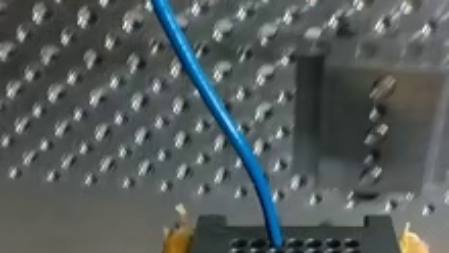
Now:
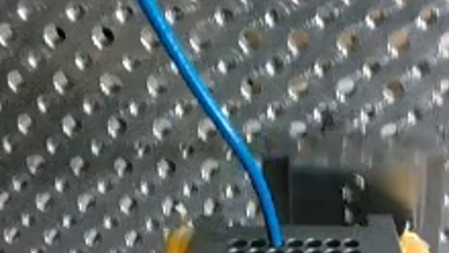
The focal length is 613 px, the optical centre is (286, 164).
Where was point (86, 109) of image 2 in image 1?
[102, 1]
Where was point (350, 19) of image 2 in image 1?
out of view
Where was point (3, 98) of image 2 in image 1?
out of view
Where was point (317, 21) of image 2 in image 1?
out of view
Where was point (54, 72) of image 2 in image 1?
out of view
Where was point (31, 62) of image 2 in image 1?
out of view
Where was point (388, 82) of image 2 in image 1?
out of view
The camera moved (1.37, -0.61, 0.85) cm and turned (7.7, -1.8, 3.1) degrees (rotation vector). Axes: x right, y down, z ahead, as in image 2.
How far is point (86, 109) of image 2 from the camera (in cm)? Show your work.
Same point in image 1: (102, 1)
Lens distortion: small
Corrected for the turn = (102, 1) rotated by (-7.7, 1.8, -3.1) degrees = (121, 97)
Parallax in x = 121 - 86 = 35 px
Pixels from centre = 121 - 286 = -165 px
Depth = (focal length * move right - pixels from centre * move ahead) / parallax = (613 * 1.37 - (-165) * 0.85) / 35 = (839.81 - (-140.25)) / 35 = 980.06 / 35 = 28.0 cm
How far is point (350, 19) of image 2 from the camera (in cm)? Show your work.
Same point in image 1: out of view, so can't triangulate
Depth ~ 24.6 cm
